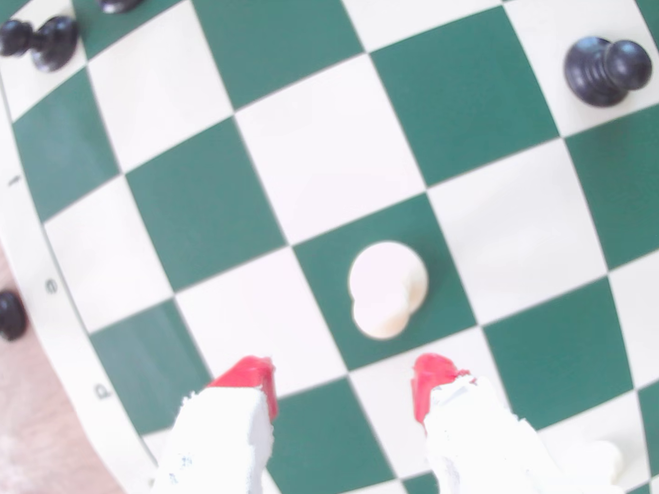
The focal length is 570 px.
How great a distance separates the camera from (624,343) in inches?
5.31

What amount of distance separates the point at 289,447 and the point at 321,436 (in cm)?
1.1

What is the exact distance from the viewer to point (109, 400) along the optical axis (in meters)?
0.16

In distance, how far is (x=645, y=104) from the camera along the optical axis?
0.12m

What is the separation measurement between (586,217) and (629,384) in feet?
0.17

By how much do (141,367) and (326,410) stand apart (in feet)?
0.19

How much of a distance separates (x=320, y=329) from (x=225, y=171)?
0.05 metres

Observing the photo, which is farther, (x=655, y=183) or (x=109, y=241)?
(x=109, y=241)

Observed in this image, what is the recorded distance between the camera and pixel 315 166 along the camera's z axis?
140mm

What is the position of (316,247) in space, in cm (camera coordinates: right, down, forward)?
(-0.3, 0.0, 14.4)

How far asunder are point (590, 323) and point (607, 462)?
0.146ft

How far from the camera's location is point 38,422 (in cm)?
17.4

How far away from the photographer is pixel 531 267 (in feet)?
0.45

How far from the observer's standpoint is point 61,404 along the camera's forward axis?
0.17 m

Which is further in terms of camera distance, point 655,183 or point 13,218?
point 13,218

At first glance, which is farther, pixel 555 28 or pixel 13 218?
pixel 13 218

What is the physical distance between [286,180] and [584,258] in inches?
3.09

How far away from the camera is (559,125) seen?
12.8cm

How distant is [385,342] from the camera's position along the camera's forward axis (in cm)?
14.6

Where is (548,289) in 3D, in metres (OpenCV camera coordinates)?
(0.056, 0.011, 0.136)

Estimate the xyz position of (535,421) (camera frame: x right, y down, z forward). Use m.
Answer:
(0.057, 0.049, 0.143)
